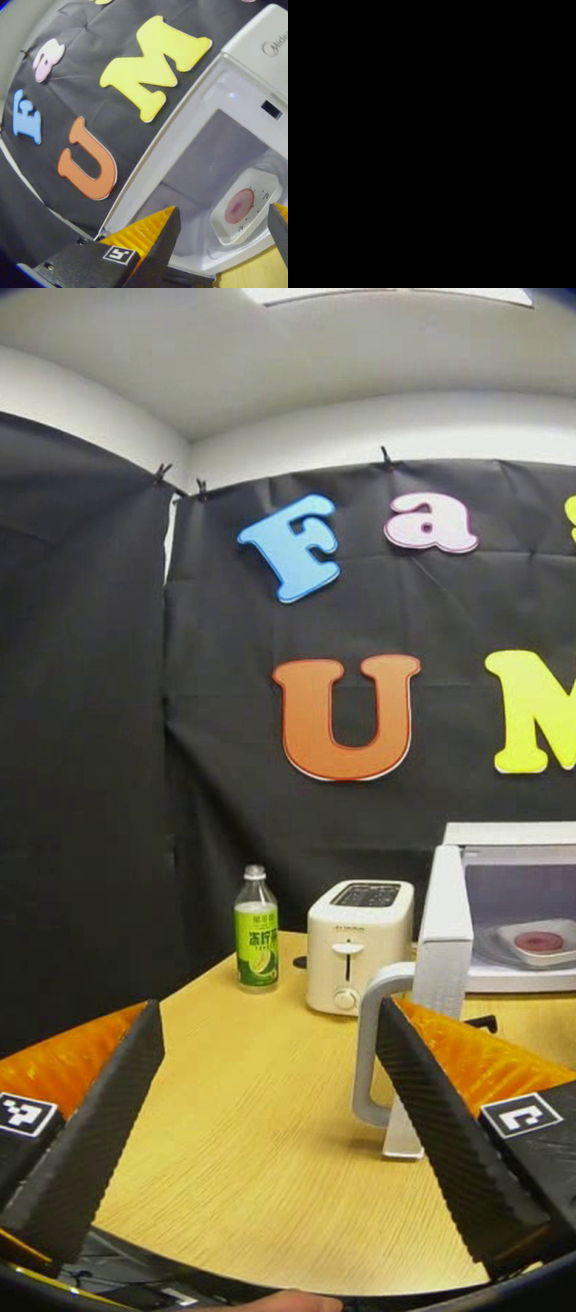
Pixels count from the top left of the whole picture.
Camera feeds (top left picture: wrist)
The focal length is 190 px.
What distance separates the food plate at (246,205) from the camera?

The camera sees the food plate at (246,205) at a depth of 27.8 cm.

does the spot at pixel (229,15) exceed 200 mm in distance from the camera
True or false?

true

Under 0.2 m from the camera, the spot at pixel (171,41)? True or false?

false

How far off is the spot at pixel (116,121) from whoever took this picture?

The spot at pixel (116,121) sits 57.5 cm from the camera.

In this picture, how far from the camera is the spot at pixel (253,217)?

Along the camera's viewing axis, the spot at pixel (253,217) is 23.6 cm out.

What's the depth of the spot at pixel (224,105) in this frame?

Measured from the camera, the spot at pixel (224,105) is 15.0 cm away.

